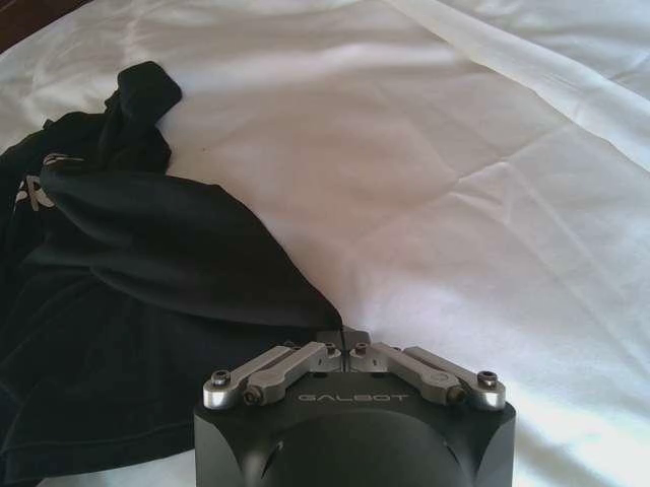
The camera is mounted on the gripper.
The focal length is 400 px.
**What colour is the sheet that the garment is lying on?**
White

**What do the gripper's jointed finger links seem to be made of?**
Silver-coloured metal

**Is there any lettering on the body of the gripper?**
Yes, it says GALBOT

**From where the camera sits, does pixel (23, 30) lie nearer than the shirt located at (132, 275)? Format: JSON**
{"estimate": false}

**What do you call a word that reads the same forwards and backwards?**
A word that reads the same in both directions is called a palindrome.

